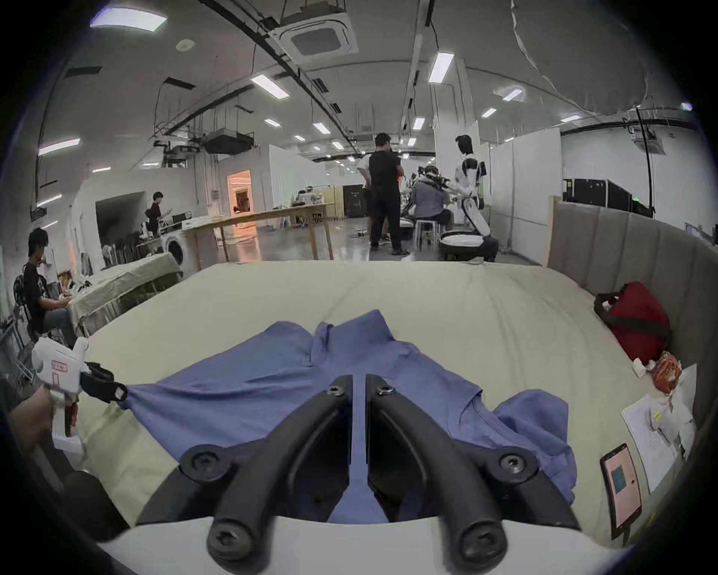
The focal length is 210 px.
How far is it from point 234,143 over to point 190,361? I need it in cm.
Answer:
749.2 cm
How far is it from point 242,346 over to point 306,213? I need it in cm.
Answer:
159.6 cm
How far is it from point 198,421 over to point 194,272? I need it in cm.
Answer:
267.8 cm
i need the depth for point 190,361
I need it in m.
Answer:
0.364 m
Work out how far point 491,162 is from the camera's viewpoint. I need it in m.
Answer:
2.889 m
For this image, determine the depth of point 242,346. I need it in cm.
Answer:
42.1 cm
